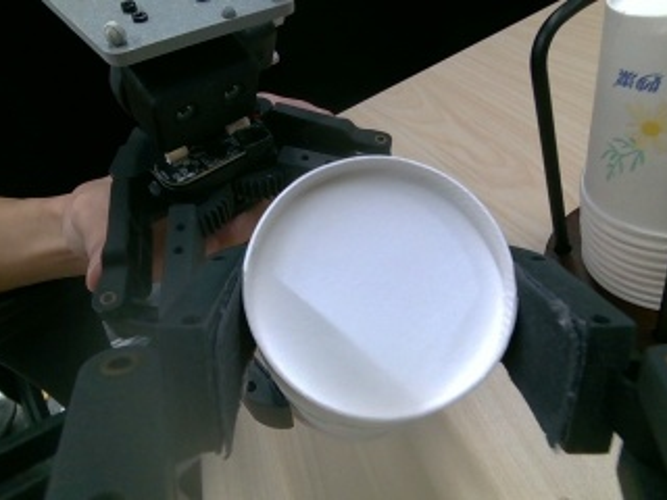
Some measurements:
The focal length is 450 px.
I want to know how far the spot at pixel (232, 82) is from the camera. 0.169 metres.
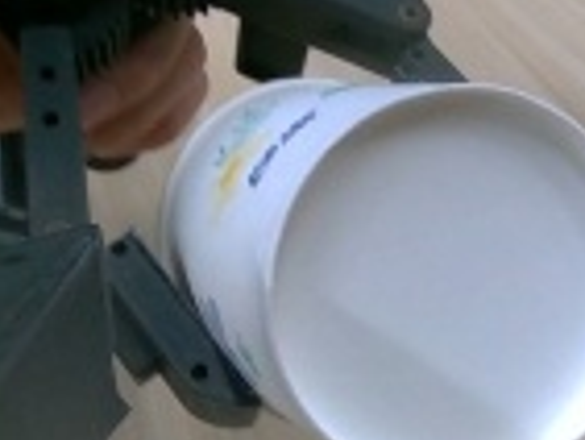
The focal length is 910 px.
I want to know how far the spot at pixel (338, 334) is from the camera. 0.116 metres.
